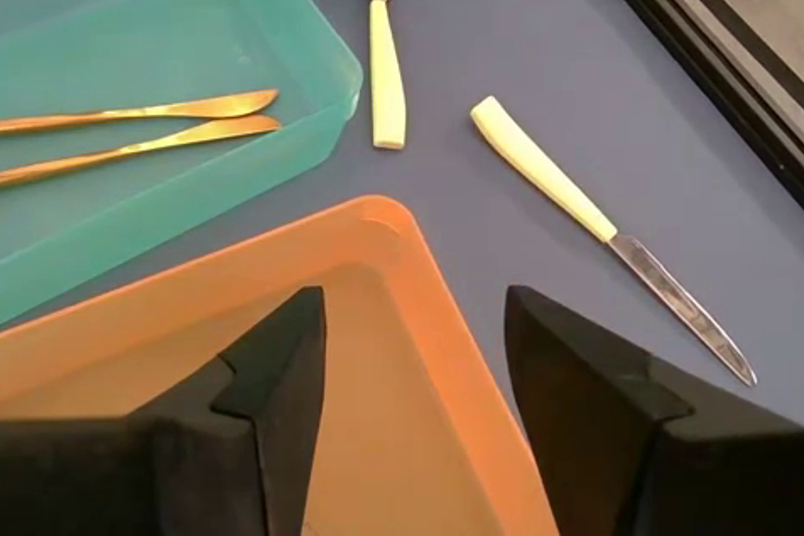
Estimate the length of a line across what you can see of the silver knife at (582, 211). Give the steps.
Actual size ≈ 21.9 cm
Edges: (476, 106), (756, 383)
Size in the image = √((756 - 476)² + (383 - 106)²) = 394 px
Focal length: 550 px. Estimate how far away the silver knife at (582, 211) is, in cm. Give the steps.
Distance = focal length × actual size / size in the image = 550 × 21.9 / 394 = 30.6 cm
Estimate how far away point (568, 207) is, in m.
0.32
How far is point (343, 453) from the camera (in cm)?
26.0
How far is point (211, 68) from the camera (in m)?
0.33
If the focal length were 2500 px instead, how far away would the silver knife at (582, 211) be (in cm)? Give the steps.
Distance = focal length × actual size / size in the image = 2500 × 21.9 / 394 = 139.0 cm
